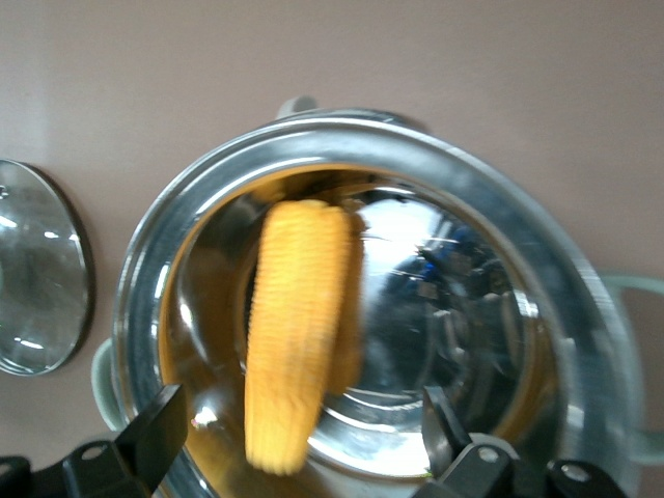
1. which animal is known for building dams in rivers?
the beaver
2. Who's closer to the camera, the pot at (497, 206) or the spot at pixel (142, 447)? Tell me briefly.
the spot at pixel (142, 447)
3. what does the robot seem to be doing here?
it seems to be putting corn into a pot or taking it out.
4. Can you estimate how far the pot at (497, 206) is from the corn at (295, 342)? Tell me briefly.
My estimate is 0.124 m.
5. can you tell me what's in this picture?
a robot gripper is over a shiny metal pot with a yellow corn cob inside, and a glass lid sits off to the left.
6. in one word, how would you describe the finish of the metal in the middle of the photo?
shiny
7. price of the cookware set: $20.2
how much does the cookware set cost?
$20.2
